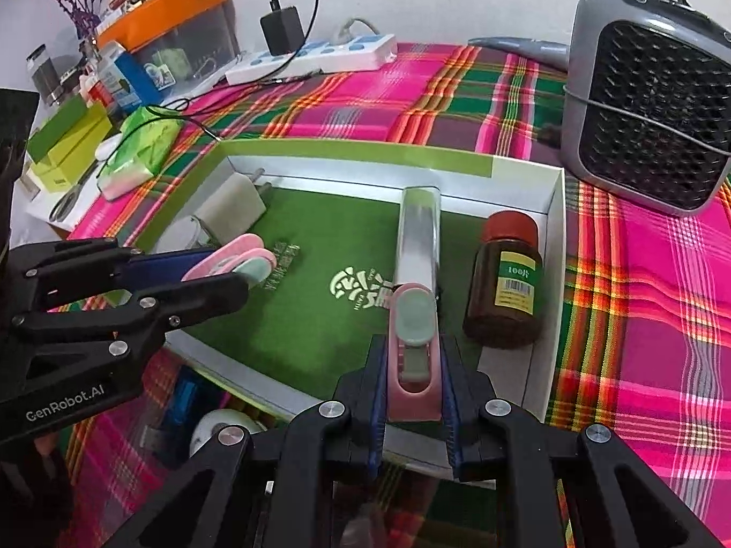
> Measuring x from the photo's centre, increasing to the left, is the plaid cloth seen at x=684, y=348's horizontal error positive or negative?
negative
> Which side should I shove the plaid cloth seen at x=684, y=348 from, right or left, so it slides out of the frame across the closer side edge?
left
